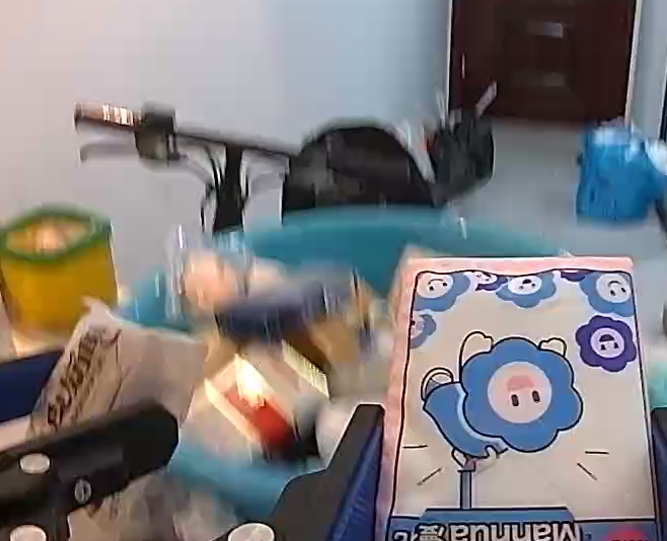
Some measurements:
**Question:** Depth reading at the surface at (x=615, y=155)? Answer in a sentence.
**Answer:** Measured from the camera, the surface at (x=615, y=155) is 239 cm away.

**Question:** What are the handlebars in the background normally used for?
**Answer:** Steering a bike or scooter

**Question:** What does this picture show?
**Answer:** A gripper holds a pack with a blue cartoon flower character on it, in front of a cluttered teal basin, with handlebars and a dark door behind.

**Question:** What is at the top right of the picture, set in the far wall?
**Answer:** A dark reddish-brown door

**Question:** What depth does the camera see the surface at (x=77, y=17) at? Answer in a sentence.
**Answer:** The surface at (x=77, y=17) is at a depth of 102 cm.

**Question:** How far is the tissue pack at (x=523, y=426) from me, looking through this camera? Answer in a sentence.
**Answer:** Seen from the camera, the tissue pack at (x=523, y=426) lies at a depth of 10 cm.

